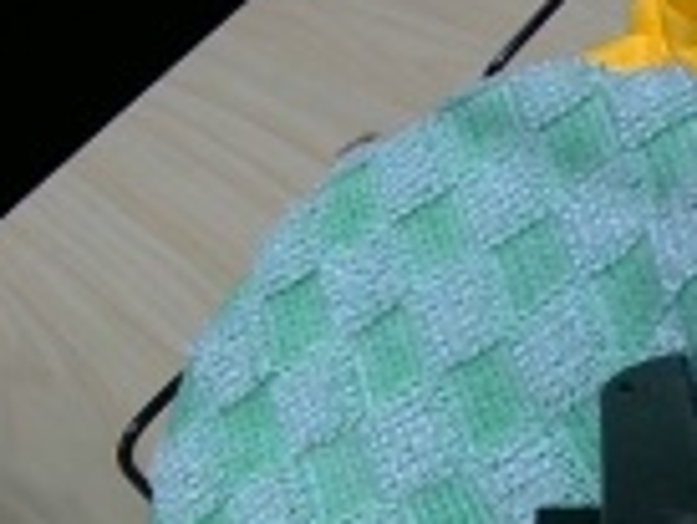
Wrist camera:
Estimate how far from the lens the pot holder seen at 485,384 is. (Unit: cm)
12.9
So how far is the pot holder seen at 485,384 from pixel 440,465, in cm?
1.1
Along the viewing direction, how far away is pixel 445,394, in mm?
133
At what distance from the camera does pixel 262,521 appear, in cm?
14.4
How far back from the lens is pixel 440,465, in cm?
12.7
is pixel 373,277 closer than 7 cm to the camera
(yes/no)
no
